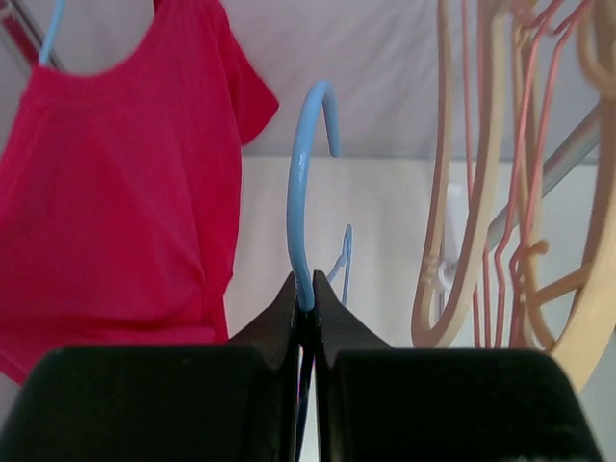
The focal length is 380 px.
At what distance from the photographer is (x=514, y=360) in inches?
1.33

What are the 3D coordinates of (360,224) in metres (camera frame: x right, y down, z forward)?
(0.086, -0.016, 0.661)

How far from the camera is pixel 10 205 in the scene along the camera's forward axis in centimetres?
20.2

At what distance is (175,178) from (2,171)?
21.5cm

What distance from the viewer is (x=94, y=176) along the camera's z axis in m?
0.271

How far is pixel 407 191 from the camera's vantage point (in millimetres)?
701

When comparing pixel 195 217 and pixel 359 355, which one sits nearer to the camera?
pixel 359 355

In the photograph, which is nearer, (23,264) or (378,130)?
(23,264)

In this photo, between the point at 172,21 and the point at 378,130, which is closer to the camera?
the point at 172,21

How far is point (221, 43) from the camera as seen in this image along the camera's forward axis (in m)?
0.468

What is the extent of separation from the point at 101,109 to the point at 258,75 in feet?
1.130

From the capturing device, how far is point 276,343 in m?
0.080

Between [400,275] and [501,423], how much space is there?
60.2cm

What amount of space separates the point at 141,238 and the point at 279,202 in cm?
35.5

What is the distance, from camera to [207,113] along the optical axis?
0.465 metres

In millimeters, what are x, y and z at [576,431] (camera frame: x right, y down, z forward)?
(22, 16, 30)

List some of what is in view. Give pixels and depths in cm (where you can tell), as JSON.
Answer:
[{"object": "bare blue hanger", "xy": [300, 192]}, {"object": "red t-shirt", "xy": [115, 212], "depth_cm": 30.1}]

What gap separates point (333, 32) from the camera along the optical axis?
520 millimetres
